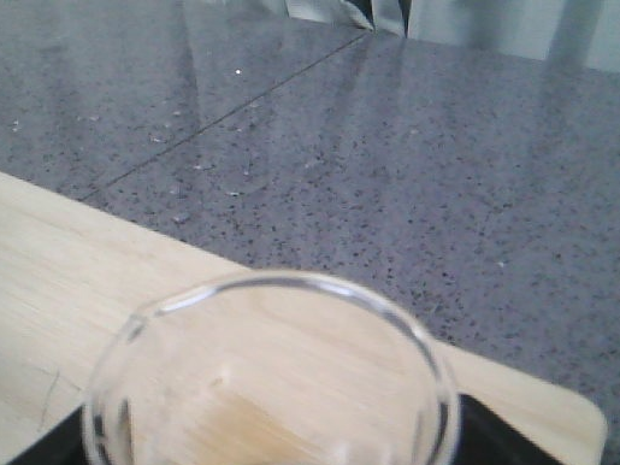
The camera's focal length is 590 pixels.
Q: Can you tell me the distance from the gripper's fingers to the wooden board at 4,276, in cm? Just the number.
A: 12.2
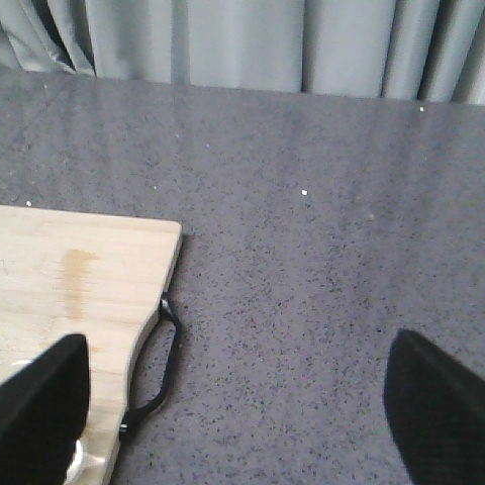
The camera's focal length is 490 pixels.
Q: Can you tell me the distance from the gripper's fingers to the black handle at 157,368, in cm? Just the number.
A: 23.7
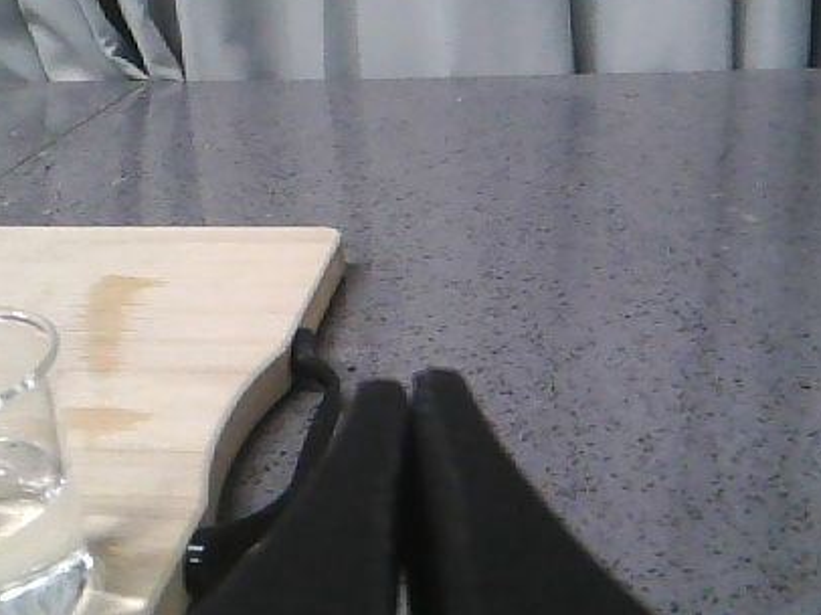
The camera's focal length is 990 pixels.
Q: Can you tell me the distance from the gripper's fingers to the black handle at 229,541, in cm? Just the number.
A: 14.7
